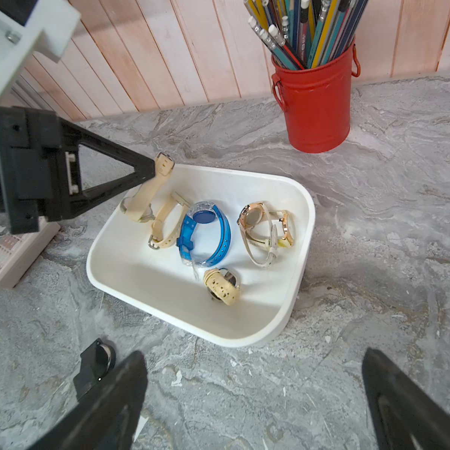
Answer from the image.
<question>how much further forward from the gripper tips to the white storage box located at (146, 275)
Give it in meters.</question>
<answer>0.205 meters</answer>
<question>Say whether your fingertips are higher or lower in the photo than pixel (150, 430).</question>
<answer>higher</answer>
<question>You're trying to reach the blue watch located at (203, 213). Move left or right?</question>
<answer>left</answer>
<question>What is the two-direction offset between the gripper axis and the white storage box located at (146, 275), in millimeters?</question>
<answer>left 150 millimeters, down 120 millimeters</answer>
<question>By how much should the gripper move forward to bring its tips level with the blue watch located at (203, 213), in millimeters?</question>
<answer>236 millimeters</answer>
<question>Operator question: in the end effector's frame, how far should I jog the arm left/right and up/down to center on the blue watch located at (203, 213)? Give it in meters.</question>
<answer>left 0.073 meters, down 0.049 meters</answer>
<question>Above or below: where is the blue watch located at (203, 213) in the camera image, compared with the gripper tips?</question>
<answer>above</answer>
